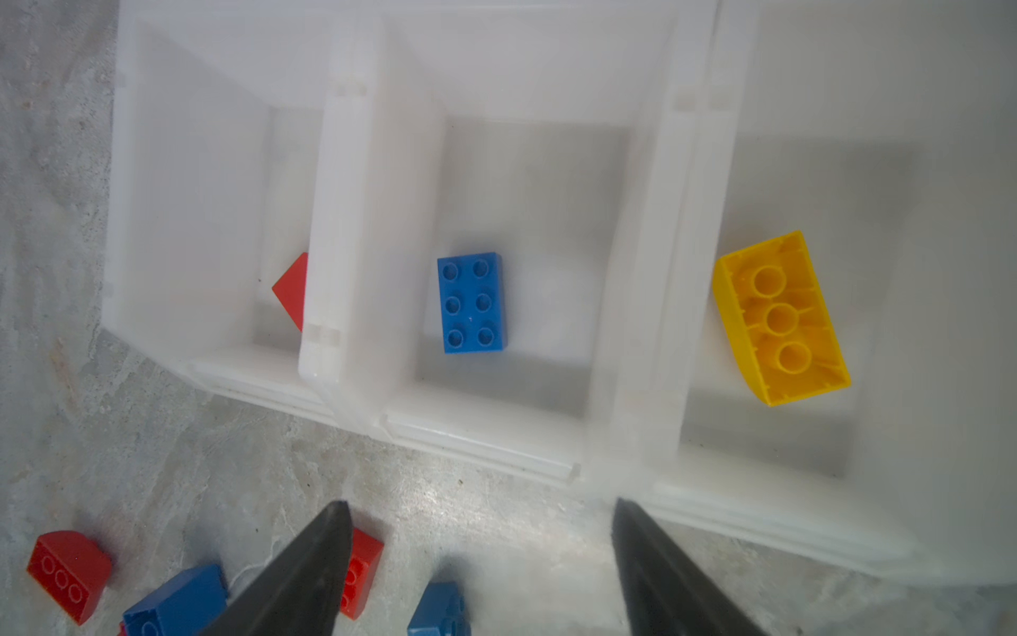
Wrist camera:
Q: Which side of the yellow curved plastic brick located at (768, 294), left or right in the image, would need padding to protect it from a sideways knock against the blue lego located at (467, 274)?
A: Left
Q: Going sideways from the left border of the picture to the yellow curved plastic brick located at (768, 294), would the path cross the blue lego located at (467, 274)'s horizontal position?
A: Yes
